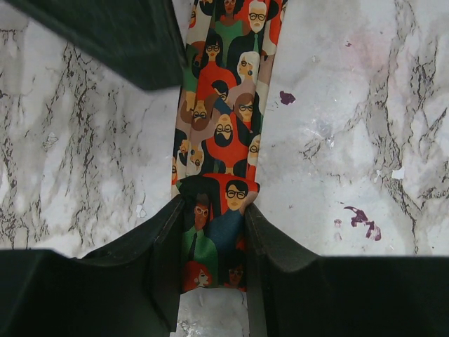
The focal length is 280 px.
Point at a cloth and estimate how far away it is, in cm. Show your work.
Location: (231, 56)
Edge pixels: (174, 137), (259, 149)
Size in the image = sqrt((259 - 174)**2 + (149 - 137)**2) = 86 px
True size ~ 4.8 cm
Depth = focal length * true size / size in the image = 280 * 4.8 / 86 = 15.6 cm
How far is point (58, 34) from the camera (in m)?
0.07
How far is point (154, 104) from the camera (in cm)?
16.1
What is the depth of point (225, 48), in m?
0.15
